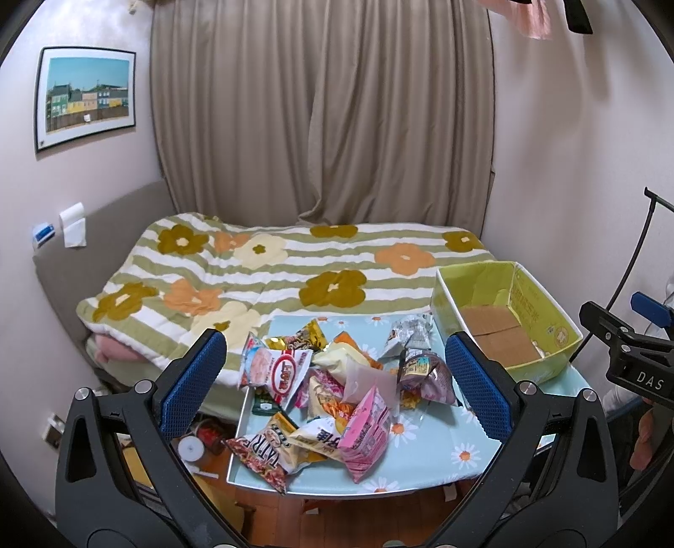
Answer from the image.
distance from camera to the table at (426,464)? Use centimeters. Maybe 29.8 centimetres.
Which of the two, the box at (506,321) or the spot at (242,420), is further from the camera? Looks like the box at (506,321).
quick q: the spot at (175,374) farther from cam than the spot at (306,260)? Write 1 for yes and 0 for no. 0
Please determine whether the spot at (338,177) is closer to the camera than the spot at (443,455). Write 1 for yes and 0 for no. 0
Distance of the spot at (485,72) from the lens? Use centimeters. That's 109.6 centimetres.
